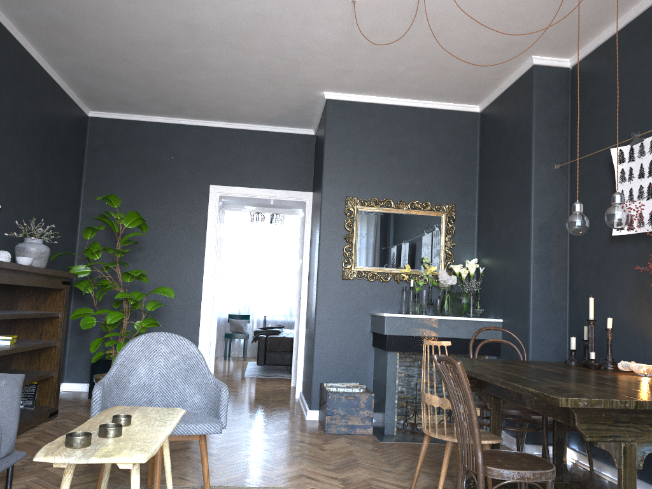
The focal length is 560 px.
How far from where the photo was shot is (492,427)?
3.29m

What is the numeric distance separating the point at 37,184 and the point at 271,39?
244cm

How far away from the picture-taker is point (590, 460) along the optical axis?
368 cm

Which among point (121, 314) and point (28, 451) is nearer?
point (28, 451)

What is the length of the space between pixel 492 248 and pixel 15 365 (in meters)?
4.10

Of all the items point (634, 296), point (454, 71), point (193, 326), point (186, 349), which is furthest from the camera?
point (193, 326)

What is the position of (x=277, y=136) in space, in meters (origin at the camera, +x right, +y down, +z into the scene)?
(-0.54, -1.32, 6.39)

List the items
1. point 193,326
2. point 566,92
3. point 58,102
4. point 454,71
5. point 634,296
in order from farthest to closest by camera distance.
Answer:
point 193,326
point 58,102
point 454,71
point 566,92
point 634,296

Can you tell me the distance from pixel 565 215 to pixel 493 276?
0.87 m

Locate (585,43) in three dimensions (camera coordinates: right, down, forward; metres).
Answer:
(1.89, -1.53, 4.11)

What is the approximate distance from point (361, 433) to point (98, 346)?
2495mm

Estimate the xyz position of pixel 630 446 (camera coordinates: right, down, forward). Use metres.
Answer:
(1.13, 0.72, 2.11)

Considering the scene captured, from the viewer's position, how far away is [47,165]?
514 centimetres

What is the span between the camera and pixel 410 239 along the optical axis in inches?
207

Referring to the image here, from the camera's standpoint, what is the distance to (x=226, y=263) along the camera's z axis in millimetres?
10710

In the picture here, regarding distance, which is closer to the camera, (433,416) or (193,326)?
(433,416)

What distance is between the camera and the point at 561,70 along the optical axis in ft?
14.4

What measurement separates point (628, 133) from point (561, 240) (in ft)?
3.08

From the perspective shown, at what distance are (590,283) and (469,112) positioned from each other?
87.2 inches

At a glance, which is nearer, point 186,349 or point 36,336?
point 186,349

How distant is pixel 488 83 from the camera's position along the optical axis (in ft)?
16.1

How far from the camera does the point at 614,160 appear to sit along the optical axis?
357 centimetres

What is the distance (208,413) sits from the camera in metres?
2.94
